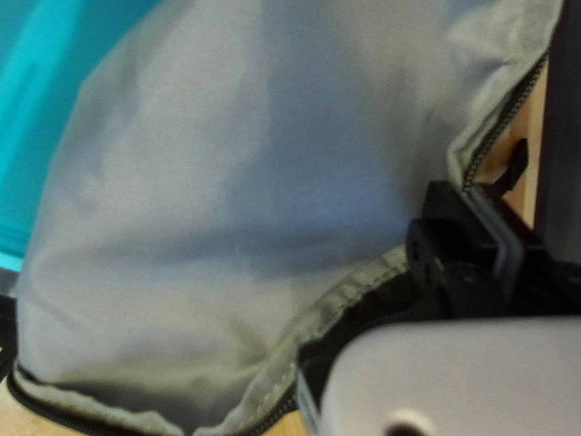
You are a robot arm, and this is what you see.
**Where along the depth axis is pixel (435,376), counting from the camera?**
73 mm

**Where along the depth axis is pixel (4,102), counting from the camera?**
169 mm

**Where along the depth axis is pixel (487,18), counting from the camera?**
151 mm

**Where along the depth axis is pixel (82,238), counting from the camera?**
157 mm

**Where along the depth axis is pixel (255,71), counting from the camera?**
144 mm

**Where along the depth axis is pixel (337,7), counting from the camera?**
137 mm

